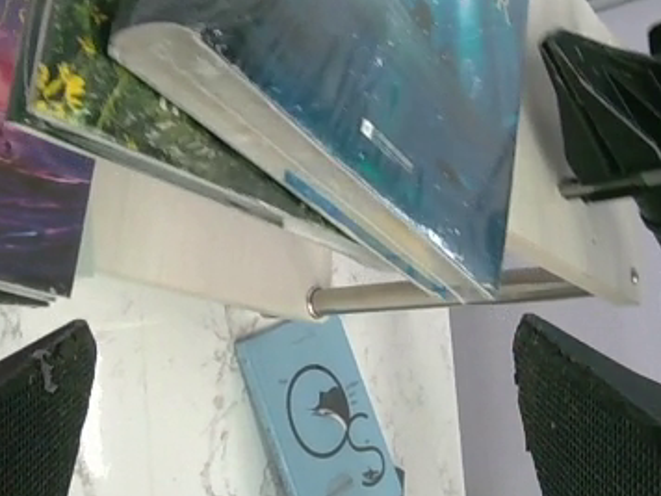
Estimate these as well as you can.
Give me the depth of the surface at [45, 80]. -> 138 mm
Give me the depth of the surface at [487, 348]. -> 1005 mm
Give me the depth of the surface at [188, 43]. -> 143 mm
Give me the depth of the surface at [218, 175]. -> 175 mm
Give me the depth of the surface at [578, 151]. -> 381 mm
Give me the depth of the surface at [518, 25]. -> 275 mm
